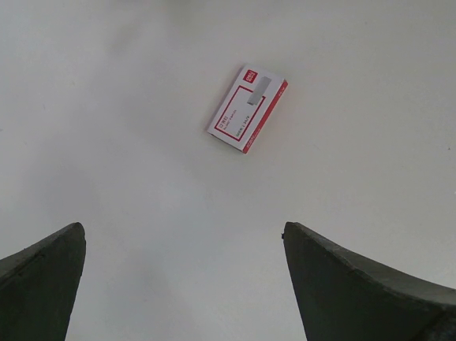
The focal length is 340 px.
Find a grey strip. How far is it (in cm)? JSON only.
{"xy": [263, 83], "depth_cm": 29.0}
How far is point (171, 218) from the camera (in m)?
0.316
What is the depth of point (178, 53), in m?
0.329
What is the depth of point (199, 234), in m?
0.304
